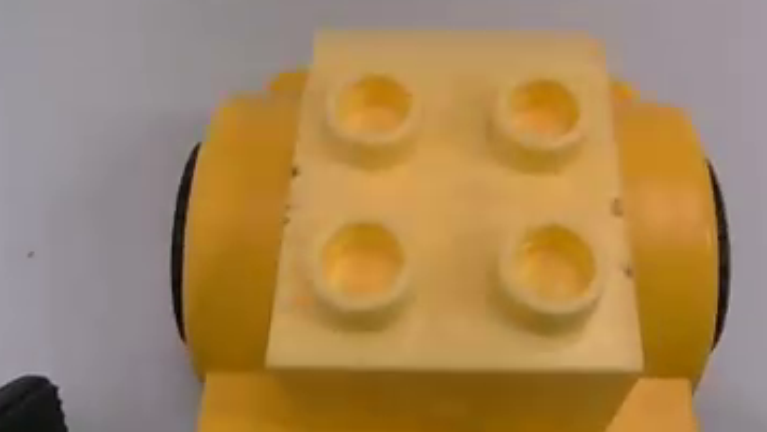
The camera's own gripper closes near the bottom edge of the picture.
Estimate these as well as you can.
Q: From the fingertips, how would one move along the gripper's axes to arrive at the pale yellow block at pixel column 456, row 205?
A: 0.1 in left / 1.2 in up / 0.1 in back
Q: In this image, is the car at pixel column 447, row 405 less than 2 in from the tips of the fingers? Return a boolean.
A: True
